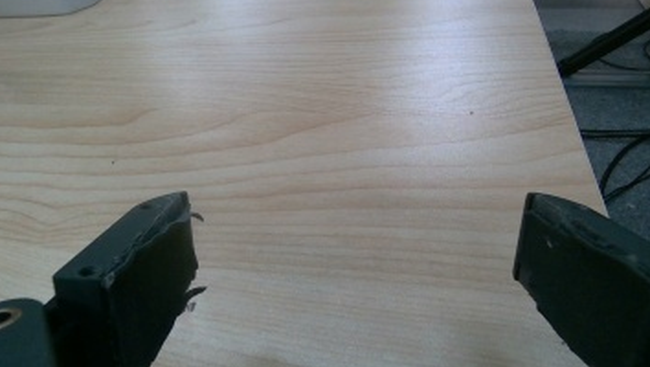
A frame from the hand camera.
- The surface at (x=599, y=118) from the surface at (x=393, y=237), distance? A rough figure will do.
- 111 cm
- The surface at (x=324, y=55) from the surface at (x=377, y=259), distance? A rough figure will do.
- 13 cm
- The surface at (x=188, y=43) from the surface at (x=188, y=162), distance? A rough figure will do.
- 11 cm
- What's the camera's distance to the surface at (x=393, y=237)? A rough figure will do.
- 14 cm
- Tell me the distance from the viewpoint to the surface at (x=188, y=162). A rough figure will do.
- 17 cm
